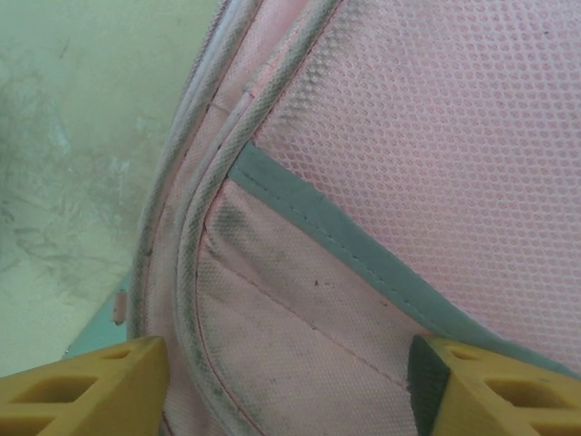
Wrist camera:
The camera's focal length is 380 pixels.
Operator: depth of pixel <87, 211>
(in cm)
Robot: About 24.1 centimeters from the camera.
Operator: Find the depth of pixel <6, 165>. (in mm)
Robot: Somewhere near 259 millimeters.
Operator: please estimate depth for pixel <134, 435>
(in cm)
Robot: Roughly 7.5 centimeters.
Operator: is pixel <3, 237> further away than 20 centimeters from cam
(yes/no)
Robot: yes
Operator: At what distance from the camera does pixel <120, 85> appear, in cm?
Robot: Its depth is about 22.0 centimeters.
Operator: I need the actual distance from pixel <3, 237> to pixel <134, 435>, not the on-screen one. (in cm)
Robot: I'd say 26.6 centimeters.
